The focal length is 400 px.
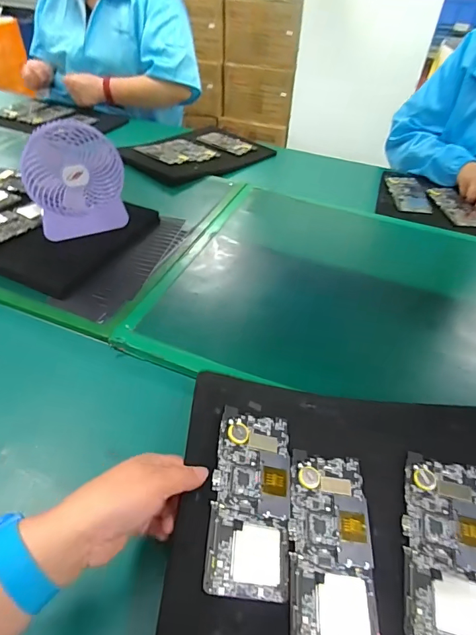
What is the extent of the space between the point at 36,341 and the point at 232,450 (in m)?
0.501

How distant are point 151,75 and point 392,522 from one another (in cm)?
116.0

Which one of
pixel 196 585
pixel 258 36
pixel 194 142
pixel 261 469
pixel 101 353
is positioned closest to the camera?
pixel 196 585

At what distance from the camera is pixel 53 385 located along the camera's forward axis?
2.403ft

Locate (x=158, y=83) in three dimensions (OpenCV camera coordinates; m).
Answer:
(-0.217, -0.643, 1.097)

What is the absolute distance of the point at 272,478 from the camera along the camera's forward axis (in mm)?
376

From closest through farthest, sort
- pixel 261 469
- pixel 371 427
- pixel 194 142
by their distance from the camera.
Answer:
pixel 261 469, pixel 371 427, pixel 194 142

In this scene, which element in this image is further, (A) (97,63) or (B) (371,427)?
(A) (97,63)

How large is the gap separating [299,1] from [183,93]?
0.529 m

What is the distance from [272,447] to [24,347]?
0.530 meters

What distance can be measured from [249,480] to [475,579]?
0.206 meters

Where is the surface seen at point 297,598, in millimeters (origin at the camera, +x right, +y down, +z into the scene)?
(48, 228, 324)

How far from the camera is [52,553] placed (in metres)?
0.271

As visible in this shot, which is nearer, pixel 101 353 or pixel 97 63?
pixel 101 353

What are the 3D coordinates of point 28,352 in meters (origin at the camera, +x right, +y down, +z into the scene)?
(-0.377, 0.064, 0.718)

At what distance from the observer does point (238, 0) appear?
131.8 centimetres

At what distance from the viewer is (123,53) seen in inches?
42.19

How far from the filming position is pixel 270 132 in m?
1.536

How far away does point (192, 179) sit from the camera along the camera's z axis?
85.3 centimetres

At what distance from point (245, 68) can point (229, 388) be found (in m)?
1.412

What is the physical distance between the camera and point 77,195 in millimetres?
620

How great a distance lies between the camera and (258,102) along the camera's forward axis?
149.3 centimetres

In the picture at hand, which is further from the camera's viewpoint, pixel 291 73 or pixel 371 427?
pixel 291 73
